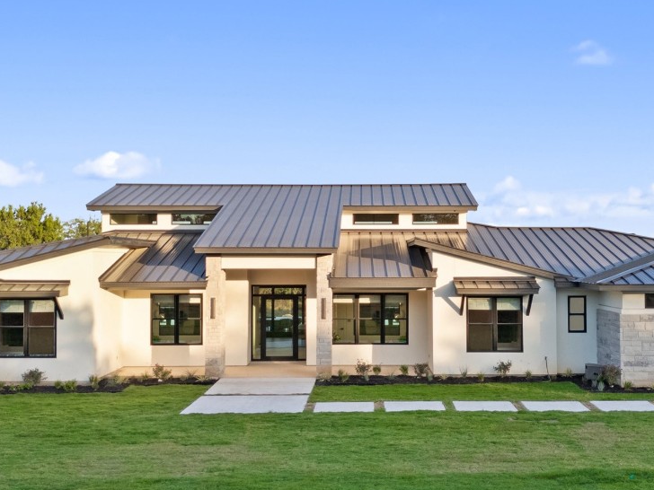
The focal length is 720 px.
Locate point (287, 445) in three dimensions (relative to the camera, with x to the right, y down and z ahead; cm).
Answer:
(-62, 319, 1147)

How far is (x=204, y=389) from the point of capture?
17.8 m

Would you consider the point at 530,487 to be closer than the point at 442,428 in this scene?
Yes

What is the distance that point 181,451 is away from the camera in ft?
36.7

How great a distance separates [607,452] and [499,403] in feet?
14.9

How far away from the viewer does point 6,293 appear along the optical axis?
1797 cm

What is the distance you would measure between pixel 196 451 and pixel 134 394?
648cm

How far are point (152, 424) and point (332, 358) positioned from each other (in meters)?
7.29

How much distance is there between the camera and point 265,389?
16875 millimetres

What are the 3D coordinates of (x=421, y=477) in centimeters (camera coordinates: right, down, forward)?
(125, 306, 939)

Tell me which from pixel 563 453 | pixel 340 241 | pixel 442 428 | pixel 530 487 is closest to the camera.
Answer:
pixel 530 487

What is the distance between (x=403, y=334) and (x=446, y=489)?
11159mm

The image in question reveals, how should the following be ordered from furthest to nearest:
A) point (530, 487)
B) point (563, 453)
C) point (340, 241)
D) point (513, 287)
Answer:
1. point (340, 241)
2. point (513, 287)
3. point (563, 453)
4. point (530, 487)

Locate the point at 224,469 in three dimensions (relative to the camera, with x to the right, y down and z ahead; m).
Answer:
(-1.42, 3.11, 10.01)

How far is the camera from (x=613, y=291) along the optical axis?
17.3 meters

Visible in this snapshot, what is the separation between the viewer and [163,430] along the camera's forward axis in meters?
12.9

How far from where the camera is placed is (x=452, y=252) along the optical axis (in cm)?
1907

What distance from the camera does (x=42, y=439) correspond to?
12.3 m

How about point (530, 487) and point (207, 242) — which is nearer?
point (530, 487)

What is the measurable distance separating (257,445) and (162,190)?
48.2 feet

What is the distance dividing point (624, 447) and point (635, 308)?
6.87 metres

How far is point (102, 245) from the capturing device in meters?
19.1
